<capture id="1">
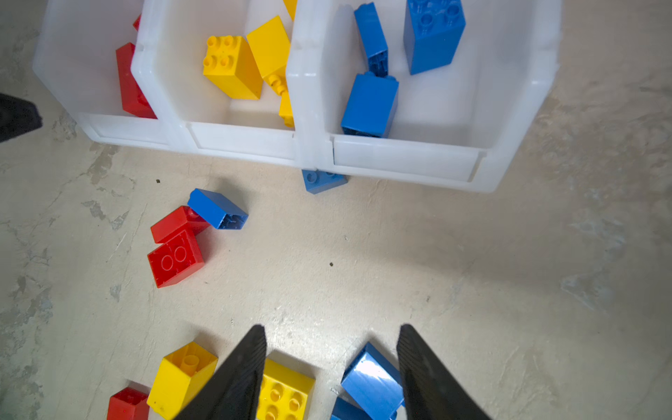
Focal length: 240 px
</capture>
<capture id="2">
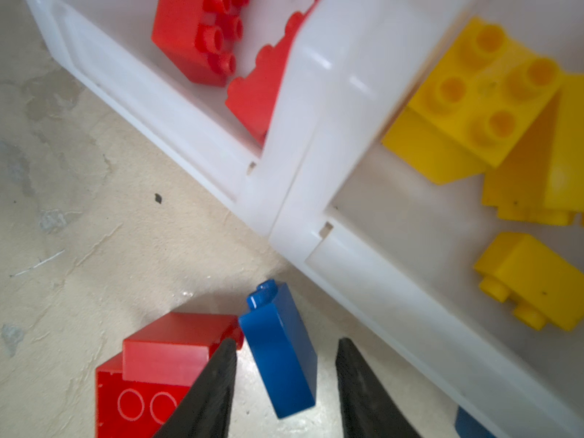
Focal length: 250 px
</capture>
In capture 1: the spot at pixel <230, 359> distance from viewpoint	0.074 m
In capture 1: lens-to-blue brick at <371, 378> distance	0.171 m
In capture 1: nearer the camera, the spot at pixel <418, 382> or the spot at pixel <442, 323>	the spot at pixel <418, 382>
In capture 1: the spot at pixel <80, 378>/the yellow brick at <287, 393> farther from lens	the spot at pixel <80, 378>
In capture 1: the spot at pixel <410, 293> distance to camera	0.184 m
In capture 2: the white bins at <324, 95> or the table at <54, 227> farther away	the table
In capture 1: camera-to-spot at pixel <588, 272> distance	0.158 m
